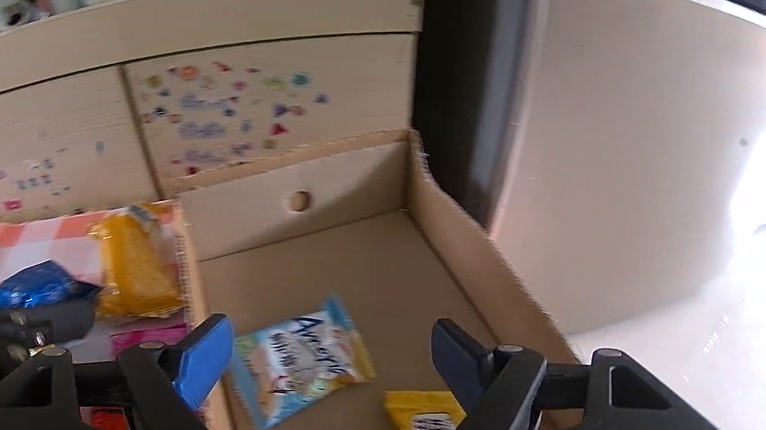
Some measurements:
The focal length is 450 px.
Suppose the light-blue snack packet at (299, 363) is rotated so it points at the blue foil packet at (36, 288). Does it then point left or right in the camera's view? Left
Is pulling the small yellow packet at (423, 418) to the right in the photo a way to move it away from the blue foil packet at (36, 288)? Yes
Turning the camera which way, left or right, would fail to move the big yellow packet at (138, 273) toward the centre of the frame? Right
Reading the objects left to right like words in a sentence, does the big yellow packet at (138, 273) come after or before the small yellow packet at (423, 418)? Before
